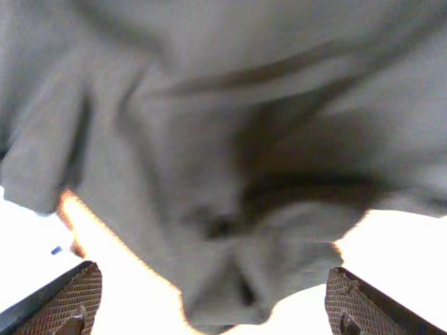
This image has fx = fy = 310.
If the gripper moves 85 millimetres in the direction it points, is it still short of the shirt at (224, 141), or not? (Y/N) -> Y
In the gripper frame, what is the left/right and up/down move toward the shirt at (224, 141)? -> 6 millimetres to the right / 4 millimetres up
